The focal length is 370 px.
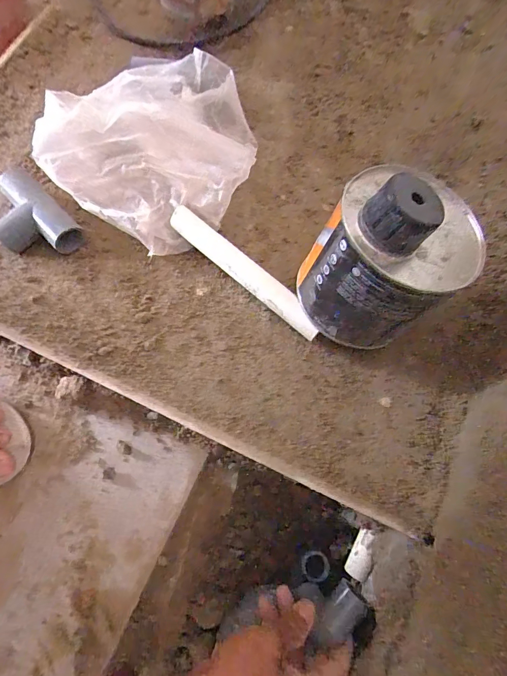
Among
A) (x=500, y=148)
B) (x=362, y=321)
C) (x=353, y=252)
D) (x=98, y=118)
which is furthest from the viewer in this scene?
(x=500, y=148)

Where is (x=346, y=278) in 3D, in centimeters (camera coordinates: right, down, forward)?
(6.0, -3.9, 24.0)

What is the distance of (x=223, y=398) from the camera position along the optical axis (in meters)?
0.302

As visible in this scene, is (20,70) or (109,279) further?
(20,70)

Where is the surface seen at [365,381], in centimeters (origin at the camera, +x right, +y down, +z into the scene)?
(9.3, 3.6, 30.7)

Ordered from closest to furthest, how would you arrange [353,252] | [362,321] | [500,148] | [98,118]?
1. [353,252]
2. [362,321]
3. [98,118]
4. [500,148]

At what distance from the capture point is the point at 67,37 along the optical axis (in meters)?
0.398

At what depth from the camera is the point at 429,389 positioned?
302 millimetres

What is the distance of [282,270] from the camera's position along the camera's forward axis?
0.332m

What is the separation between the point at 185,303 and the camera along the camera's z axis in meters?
0.324

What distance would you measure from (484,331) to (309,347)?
148 mm

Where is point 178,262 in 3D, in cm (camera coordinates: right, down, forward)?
(-6.8, -6.9, 33.3)

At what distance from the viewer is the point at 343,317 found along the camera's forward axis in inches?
10.44

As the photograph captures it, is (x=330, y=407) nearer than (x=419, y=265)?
No

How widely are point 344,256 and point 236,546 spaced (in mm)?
343

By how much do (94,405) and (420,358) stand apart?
1.068 feet

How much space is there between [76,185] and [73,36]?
21.3cm

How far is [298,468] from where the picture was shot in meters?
0.287

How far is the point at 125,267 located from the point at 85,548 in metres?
0.273

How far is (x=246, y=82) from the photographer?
1.321 ft

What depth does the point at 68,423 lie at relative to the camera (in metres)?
0.386

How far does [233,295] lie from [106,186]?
149 millimetres

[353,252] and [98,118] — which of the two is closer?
[353,252]
